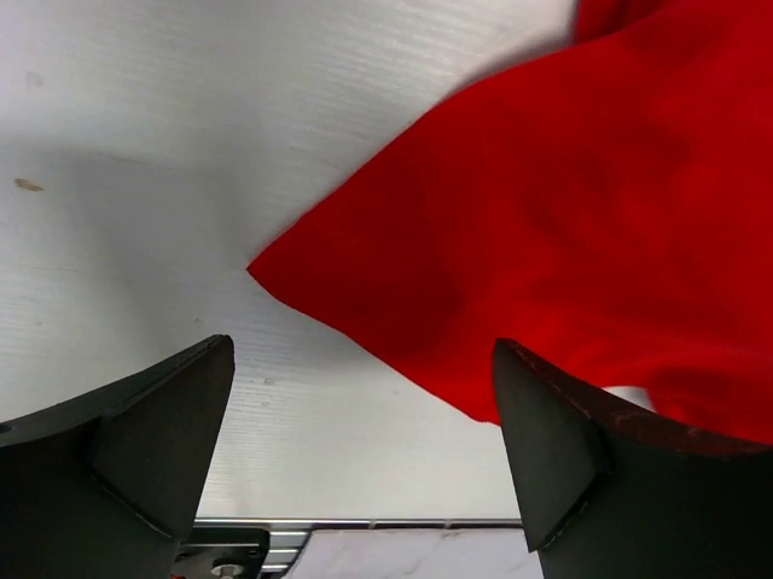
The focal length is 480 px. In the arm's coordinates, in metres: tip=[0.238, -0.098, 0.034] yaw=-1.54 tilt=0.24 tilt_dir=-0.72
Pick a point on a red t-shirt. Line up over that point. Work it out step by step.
Red t-shirt: at (544, 216)
Going straight down, the gripper lands at: (352, 304)
Offset right in the image ≈ 0.061 m
Offset up in the image ≈ 0.032 m
Image right, in the arm's axes = (cos(yaw), sin(yaw)) = (cos(-1.54), sin(-1.54)) = (0.031, -1.000)
Image up, in the arm's axes = (-sin(yaw), cos(yaw)) = (1.000, 0.031)
Move = offset right × image right + offset up × image up = 0.061 × (0.031, -1.000) + 0.032 × (1.000, 0.031) = (0.034, -0.060) m
Target = tip + move = (0.238, -0.098) + (0.034, -0.060) = (0.272, -0.158) m
Distance to move = √(0.034² + (-0.060)²) = 0.069 m
Lined up already (within 0.02 m)? 0.069 ≥ 0.02, so no
